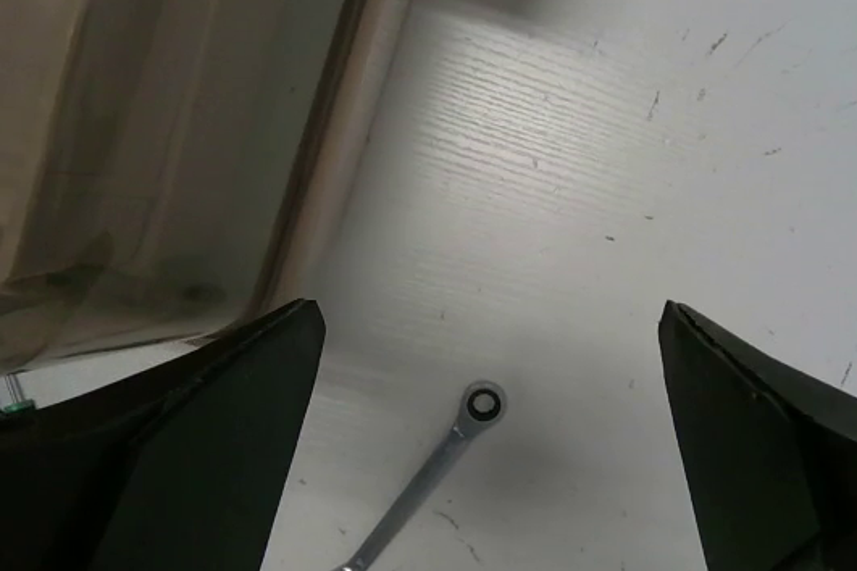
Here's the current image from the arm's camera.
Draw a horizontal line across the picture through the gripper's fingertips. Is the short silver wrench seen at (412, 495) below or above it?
below

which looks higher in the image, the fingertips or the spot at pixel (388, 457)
the fingertips

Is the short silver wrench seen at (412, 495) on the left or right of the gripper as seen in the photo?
left

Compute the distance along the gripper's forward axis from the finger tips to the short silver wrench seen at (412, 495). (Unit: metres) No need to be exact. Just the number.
0.02

